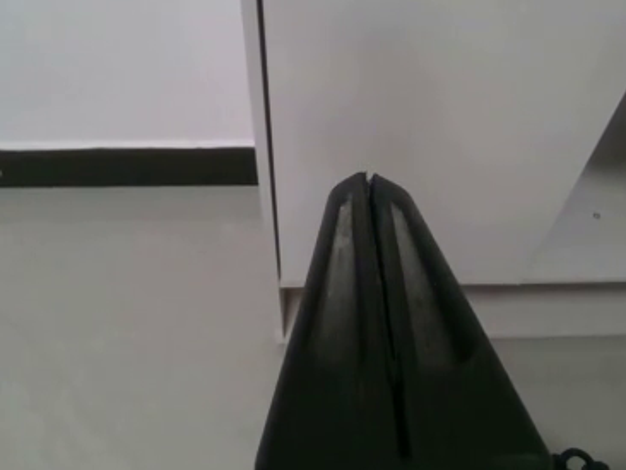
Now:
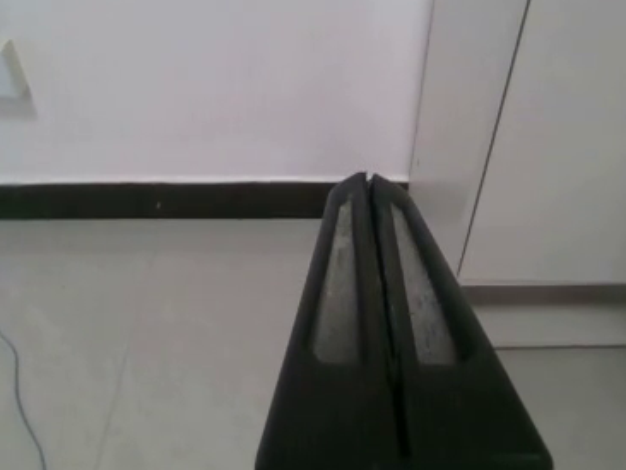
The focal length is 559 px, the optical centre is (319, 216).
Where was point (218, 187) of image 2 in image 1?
[53, 156]
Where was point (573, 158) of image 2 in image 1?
[372, 154]
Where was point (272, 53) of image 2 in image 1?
[73, 5]
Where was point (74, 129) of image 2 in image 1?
out of view
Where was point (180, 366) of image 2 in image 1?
out of view
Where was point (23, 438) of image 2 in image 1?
out of view
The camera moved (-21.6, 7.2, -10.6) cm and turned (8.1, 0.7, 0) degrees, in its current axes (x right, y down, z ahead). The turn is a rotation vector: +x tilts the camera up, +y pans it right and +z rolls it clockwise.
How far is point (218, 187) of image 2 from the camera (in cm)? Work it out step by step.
Match in image 1: (53, 156)
Lens distortion: small
Without the rotation = (53, 156) rotated by (-8.1, -0.7, 0) degrees = (46, 235)
Disparity in x = 46 - 218 = -172 px
Pixels from centre = 46 - 319 = -273 px
Depth = (focal length · move right - pixels from centre · move ahead) / disparity = (559 · (-21.6) - (-273) · (-10.6)) / (-172) = (-12074.4 - 2893.8) / (-172) = -14968.2 / (-172) = 87.0 cm
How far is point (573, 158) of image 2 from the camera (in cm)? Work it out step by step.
Match in image 1: (372, 154)
Lens distortion: small
Without the rotation = (372, 154) rotated by (-8.1, -0.7, 0) degrees = (365, 233)
Disparity in x = 365 - 573 = -208 px
Pixels from centre = 365 - 319 = 46 px
Depth = (focal length · move right - pixels from centre · move ahead) / disparity = (559 · (-21.6) - 46 · (-10.6)) / (-208) = (-12074.4 - (-487.6)) / (-208) = -11586.8 / (-208) = 55.7 cm
